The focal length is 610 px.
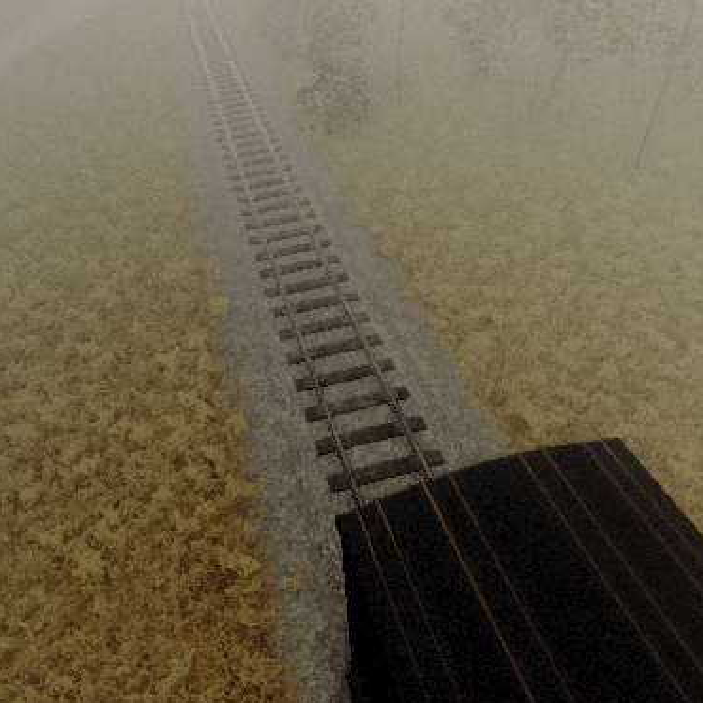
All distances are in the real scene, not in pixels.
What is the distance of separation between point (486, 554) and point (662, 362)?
11775 millimetres

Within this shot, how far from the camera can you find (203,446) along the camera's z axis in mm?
14023

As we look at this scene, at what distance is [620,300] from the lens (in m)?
17.0

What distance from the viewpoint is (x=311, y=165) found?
2412cm

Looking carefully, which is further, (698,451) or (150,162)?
(150,162)

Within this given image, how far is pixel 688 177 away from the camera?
22164 mm

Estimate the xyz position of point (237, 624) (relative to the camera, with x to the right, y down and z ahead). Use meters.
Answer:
(-2.16, 5.03, 11.40)

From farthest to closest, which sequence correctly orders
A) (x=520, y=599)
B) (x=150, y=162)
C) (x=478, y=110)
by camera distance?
(x=478, y=110) → (x=150, y=162) → (x=520, y=599)

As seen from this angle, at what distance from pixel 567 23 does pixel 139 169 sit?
712 inches

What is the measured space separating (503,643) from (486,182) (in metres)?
19.9

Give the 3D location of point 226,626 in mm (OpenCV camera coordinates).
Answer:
(-2358, 5040, 11322)

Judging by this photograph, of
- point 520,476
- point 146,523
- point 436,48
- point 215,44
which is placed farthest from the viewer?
point 215,44

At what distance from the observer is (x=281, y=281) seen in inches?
697

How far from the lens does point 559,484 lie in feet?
22.3

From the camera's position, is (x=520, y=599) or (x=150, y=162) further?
(x=150, y=162)

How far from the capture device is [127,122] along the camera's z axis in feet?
95.6

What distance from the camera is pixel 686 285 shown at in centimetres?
1776

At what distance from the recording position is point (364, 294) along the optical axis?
17522 millimetres

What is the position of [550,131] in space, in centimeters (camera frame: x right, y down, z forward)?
(830, -938, 2606)

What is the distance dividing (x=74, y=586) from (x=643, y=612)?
1010cm

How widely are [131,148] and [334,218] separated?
40.5 ft

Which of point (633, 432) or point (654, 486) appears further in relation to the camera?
point (633, 432)
